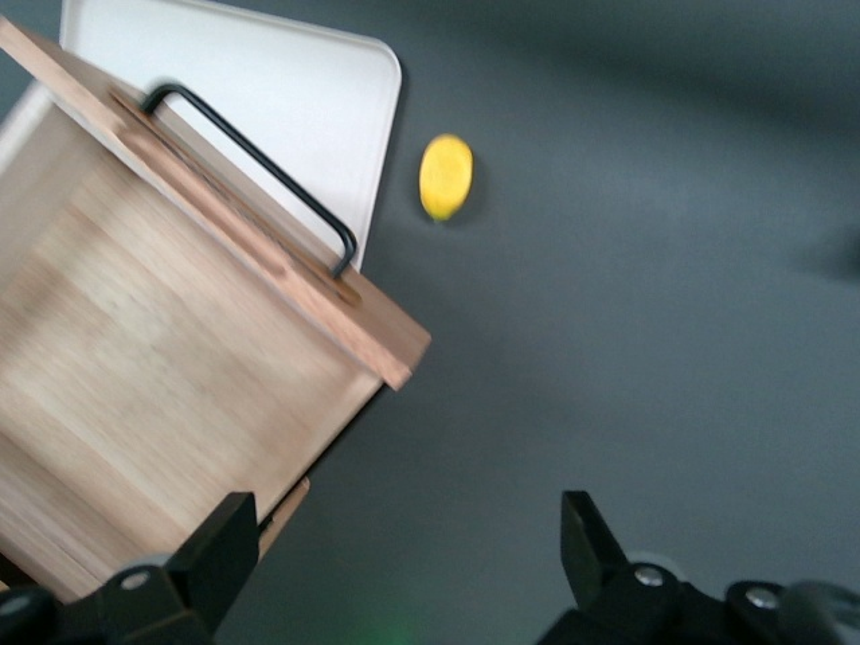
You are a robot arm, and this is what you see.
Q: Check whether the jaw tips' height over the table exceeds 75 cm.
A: nope
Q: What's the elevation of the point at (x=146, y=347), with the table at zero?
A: 22.2 cm
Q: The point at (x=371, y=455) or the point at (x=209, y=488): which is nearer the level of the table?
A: the point at (x=371, y=455)
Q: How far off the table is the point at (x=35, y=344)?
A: 22.6 cm
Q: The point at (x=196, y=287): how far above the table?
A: 22.1 cm
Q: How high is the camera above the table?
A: 58.3 cm
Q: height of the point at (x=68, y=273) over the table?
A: 22.4 cm
